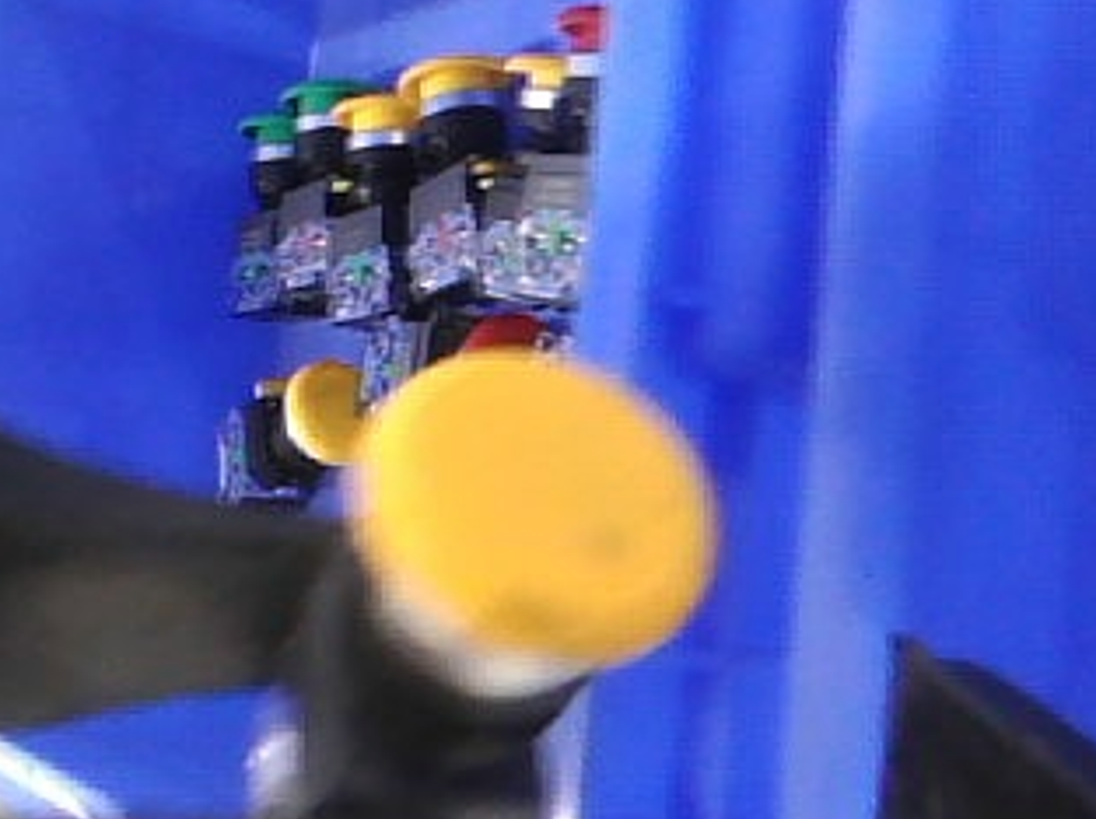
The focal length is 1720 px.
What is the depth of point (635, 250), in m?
0.256
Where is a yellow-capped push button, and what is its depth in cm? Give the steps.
Pixel: (540, 519)
Edge pixels: (355, 511), (716, 511)
Apparent size = 716 - 355 = 361 px
Actual size: about 3.7 cm
Depth = focal length * actual size / apparent size = 1720 * 3.7 / 361 = 17.6 cm
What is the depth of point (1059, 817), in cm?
9.1
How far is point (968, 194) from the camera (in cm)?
21.3
